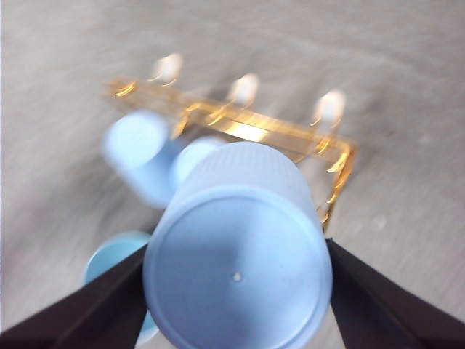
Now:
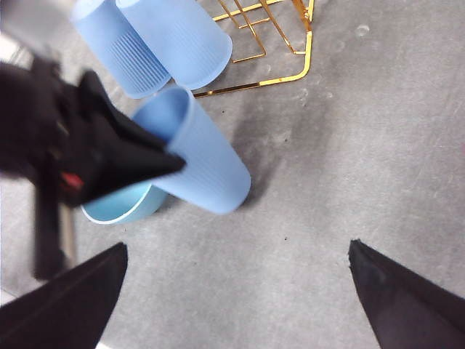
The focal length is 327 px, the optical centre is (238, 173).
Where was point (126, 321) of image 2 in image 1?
out of view
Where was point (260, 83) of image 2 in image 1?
hidden
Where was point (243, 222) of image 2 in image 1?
out of view
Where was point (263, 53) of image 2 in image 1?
hidden
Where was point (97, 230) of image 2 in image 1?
hidden
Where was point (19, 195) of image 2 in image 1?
out of view
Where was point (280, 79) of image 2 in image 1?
hidden
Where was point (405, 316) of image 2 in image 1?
on the gripper
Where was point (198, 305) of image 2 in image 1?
out of view
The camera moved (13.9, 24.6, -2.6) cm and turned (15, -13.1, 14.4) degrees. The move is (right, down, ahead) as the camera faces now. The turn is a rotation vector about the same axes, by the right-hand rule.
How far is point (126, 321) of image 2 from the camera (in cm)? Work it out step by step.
In image 1: out of view, so can't triangulate
Depth by eye ≈ 35.6 cm
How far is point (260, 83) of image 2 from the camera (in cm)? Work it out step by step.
In image 1: hidden, so can't triangulate
Depth by eye ≈ 38.4 cm
